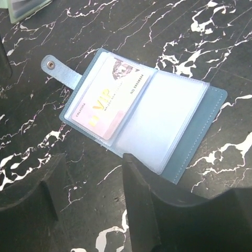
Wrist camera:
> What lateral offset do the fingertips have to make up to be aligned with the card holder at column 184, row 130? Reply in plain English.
Roughly 8.2 centimeters to the right for the card holder at column 184, row 130.
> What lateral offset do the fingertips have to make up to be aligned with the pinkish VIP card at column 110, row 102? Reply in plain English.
Roughly 1.8 centimeters to the right for the pinkish VIP card at column 110, row 102.
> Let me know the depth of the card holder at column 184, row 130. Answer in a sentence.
I'd say 20.6 centimeters.
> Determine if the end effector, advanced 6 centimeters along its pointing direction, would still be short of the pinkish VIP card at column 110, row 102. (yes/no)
yes
